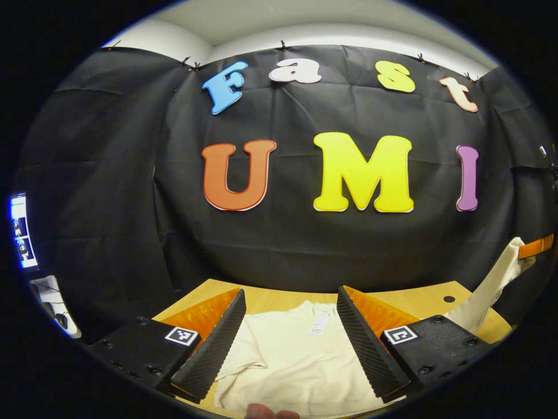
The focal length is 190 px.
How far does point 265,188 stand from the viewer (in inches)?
25.97

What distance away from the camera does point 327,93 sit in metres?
0.577

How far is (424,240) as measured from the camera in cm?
50.7

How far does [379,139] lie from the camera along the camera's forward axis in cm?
53.5

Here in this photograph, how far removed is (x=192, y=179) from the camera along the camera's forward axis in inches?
27.95

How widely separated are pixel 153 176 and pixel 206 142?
12.17 inches

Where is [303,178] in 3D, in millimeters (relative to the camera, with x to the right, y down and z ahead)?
(80, -118, 617)

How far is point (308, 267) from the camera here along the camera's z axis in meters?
0.628

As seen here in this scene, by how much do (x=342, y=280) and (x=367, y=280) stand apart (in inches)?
3.82

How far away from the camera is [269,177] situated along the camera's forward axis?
2.142 ft

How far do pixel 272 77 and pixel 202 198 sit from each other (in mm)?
666

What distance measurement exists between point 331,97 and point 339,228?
0.566 metres

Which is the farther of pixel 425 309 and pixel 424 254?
pixel 424 254

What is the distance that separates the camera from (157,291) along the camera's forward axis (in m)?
0.675

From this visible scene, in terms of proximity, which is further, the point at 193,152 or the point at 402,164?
the point at 193,152

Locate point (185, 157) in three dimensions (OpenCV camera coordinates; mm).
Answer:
(-408, -250, 703)

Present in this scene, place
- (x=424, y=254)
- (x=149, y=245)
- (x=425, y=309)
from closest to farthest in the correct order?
(x=425, y=309) < (x=424, y=254) < (x=149, y=245)

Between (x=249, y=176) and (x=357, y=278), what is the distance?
0.589 m

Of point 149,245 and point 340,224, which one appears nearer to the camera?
point 340,224

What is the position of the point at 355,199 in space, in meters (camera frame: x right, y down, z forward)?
(0.248, -0.039, 0.569)

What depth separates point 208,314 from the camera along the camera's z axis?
95mm

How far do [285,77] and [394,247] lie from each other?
2.931 feet

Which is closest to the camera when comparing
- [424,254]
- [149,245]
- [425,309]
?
[425,309]
